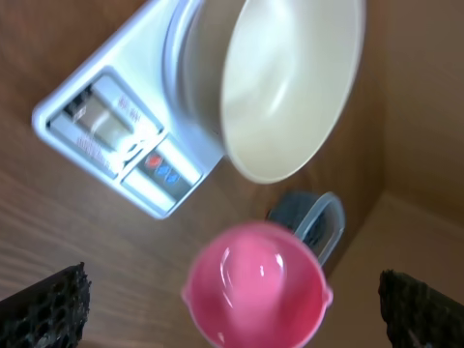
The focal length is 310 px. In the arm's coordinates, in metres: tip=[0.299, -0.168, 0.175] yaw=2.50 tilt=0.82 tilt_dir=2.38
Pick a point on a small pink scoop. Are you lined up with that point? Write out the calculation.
Small pink scoop: at (256, 293)
Going straight down, the gripper lands at: (40, 130)
Error right in the picture ≈ 0.046 m
Error up in the picture ≈ -0.072 m
Picture right, in the arm's axes = (cos(yaw), sin(yaw)) = (cos(2.50), sin(2.50)) = (-0.801, 0.598)
Picture up, in the arm's axes = (-sin(yaw), cos(yaw)) = (-0.598, -0.801)
Move = error right × picture right + error up × picture up = 0.046 × (-0.801, 0.598) + (-0.072) × (-0.598, -0.801) = (0.006, 0.085) m
Goal = tip + move = (0.299, -0.168) + (0.006, 0.085) = (0.305, -0.083) m
Distance to move = √(0.006² + 0.085²) = 0.085 m
Lined up (within 0.02 m)? 0.085 ≥ 0.02, so no
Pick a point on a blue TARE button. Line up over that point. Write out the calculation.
Blue TARE button: at (173, 177)
Going straight down, the gripper lands at: (40, 130)
Error right in the picture ≈ 0.091 m
Error up in the picture ≈ -0.073 m
Picture right, in the arm's axes = (cos(yaw), sin(yaw)) = (cos(2.50), sin(2.50)) = (-0.801, 0.598)
Picture up, in the arm's axes = (-sin(yaw), cos(yaw)) = (-0.598, -0.801)
Move = error right × picture right + error up × picture up = 0.091 × (-0.801, 0.598) + (-0.073) × (-0.598, -0.801) = (-0.029, 0.113) m
Goal = tip + move = (0.299, -0.168) + (-0.029, 0.113) = (0.270, -0.055) m
Distance to move = √((-0.029)² + 0.113²) = 0.117 m
Lined up to begin with (within 0.02 m)? 0.117 ≥ 0.02, so no
